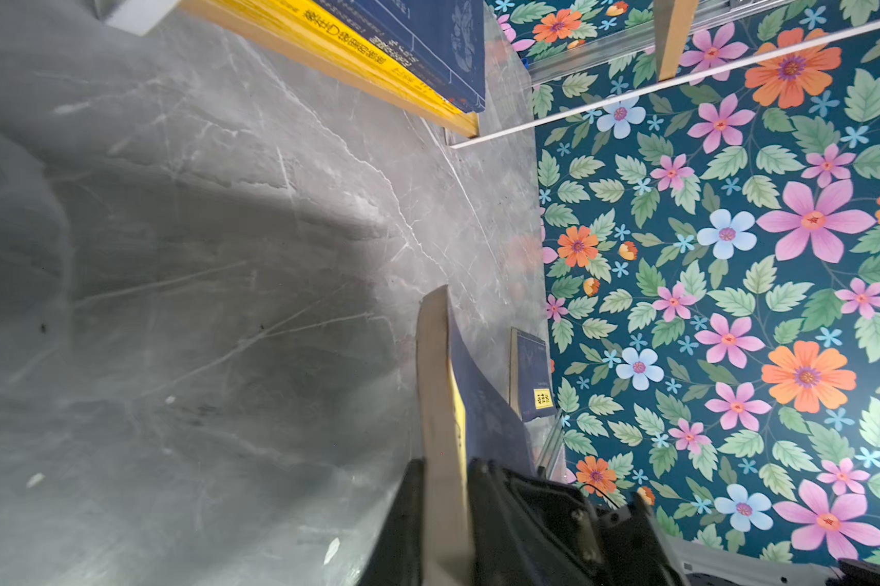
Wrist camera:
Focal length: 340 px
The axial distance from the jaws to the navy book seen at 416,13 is 181 millimetres.
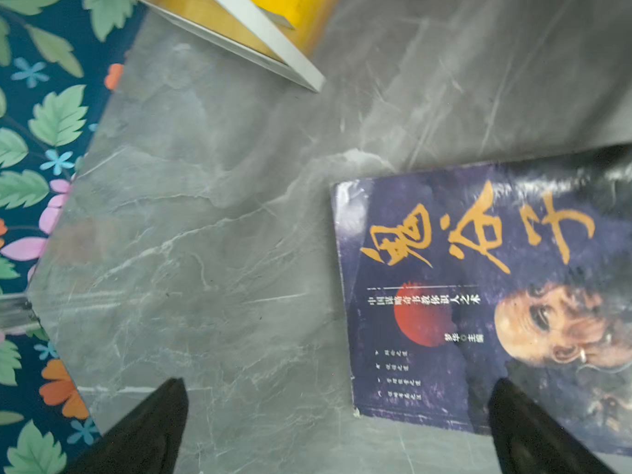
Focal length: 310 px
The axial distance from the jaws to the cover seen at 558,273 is 74 millimetres.
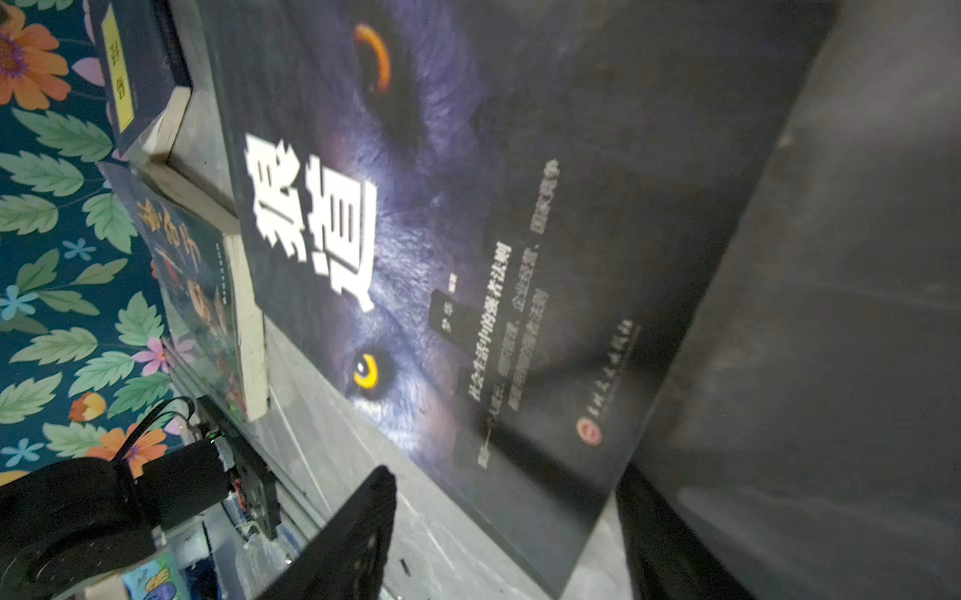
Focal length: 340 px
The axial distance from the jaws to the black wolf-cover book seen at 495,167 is 23 millimetres.
